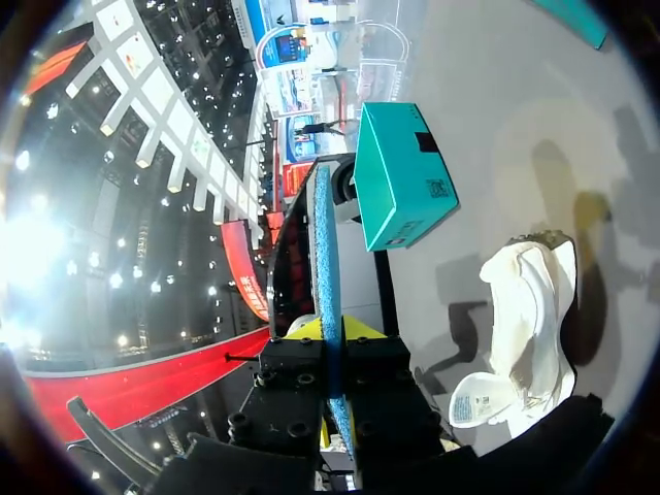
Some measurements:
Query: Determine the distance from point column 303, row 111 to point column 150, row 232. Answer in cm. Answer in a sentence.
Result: As the crow flies, point column 303, row 111 to point column 150, row 232 is 605.3 centimeters.
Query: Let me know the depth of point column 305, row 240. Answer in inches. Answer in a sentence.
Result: Point column 305, row 240 lies at roughly 111.2 inches from the camera.
